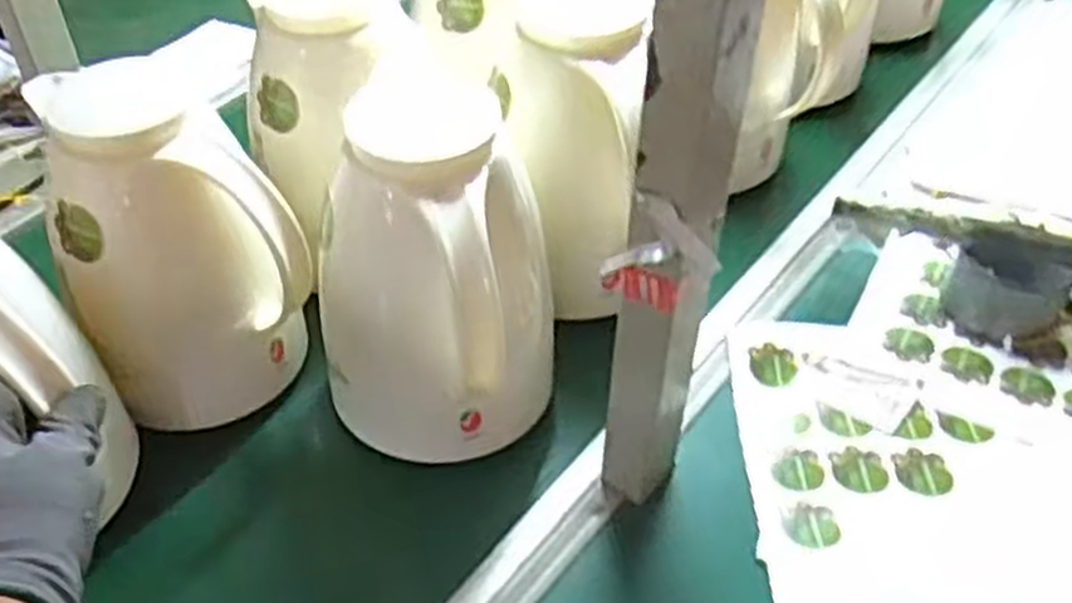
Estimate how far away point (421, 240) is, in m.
0.517
